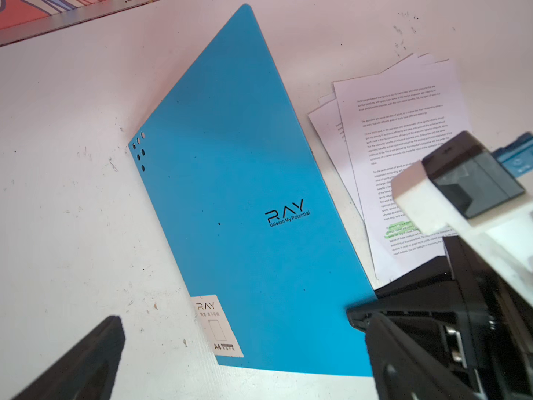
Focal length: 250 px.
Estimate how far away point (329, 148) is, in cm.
38.4
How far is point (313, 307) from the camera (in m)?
0.219
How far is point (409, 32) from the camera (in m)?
0.410
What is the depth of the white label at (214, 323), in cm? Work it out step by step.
Physical size: about 8.1 cm
Edges: (202, 296), (229, 356)
Apparent size = sqrt((229 - 202)^2 + (356 - 296)^2) = 66 px
Distance = focal length * physical size / apparent size = 250 * 8.1 / 66 = 30.7 cm
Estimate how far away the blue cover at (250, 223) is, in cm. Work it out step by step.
Physical size: about 29.8 cm
Edges: (186, 72), (315, 372)
Apparent size = sqrt((315 - 186)^2 + (372 - 72)^2) = 327 px
Distance = focal length * physical size / apparent size = 250 * 29.8 / 327 = 22.8 cm
